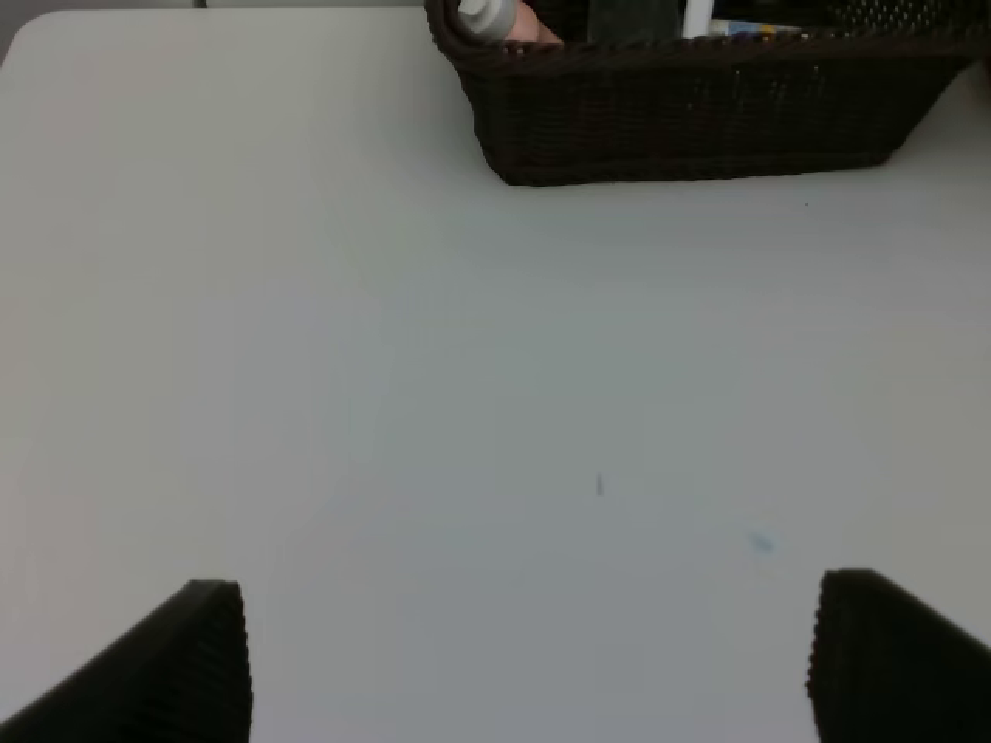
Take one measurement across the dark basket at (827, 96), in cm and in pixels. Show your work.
Physical span ≈ 22.7 cm
Edge pixels: (466, 92), (940, 92)
Span in pixels = 940 - 466 = 474 px
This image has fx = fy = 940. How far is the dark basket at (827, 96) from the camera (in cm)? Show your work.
Depth = focal length * physical span / span in pixels = 940 * 22.7 / 474 = 45.0 cm
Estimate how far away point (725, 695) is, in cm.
36.9
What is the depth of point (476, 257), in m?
0.509
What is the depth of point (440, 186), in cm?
54.2
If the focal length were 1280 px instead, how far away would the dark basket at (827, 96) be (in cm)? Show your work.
Depth = focal length * physical span / span in pixels = 1280 * 22.7 / 474 = 61.3 cm
